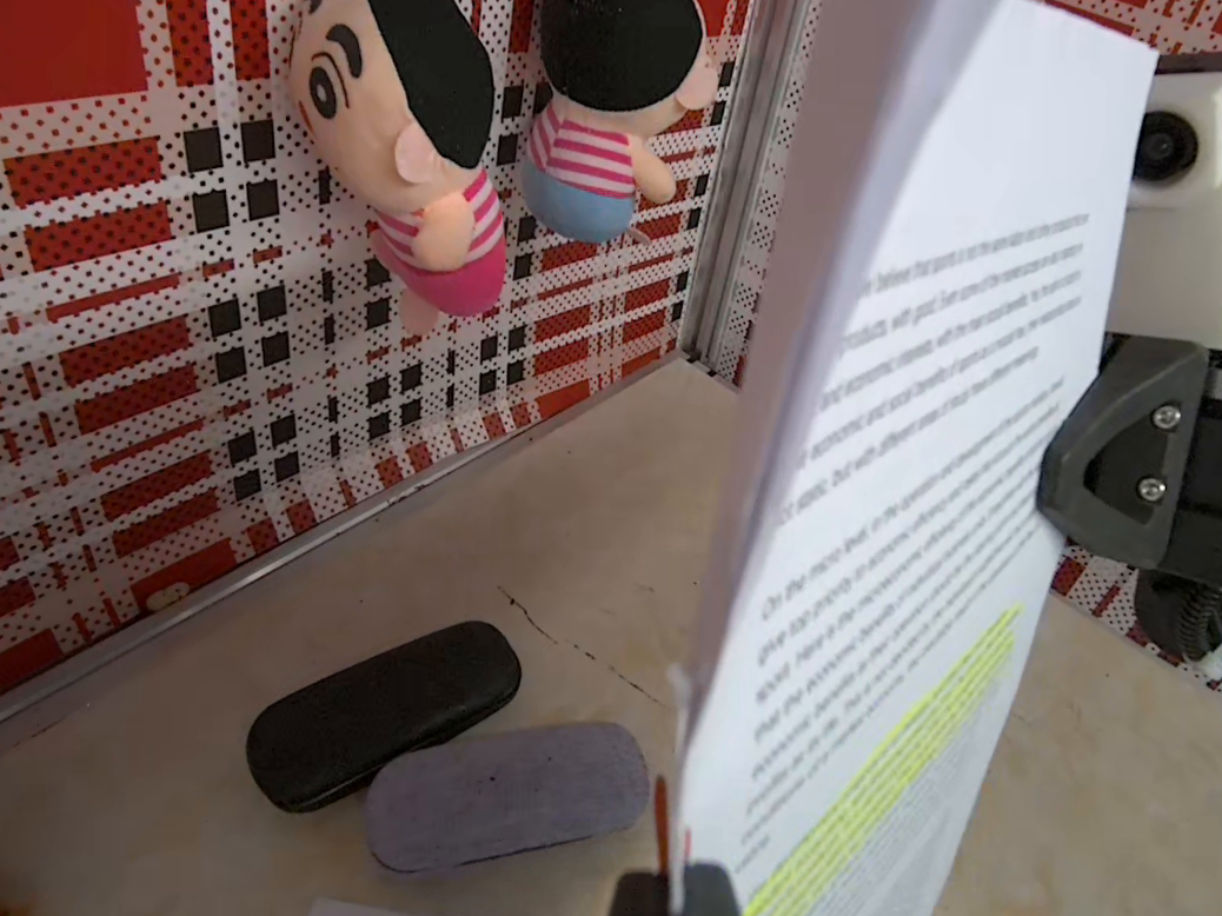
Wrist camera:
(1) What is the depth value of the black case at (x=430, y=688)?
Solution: 48.9 cm.
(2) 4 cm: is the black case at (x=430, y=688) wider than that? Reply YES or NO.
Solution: YES.
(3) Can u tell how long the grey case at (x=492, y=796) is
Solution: 15.8 cm.
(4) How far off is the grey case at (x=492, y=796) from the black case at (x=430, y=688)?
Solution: 8.1 cm.
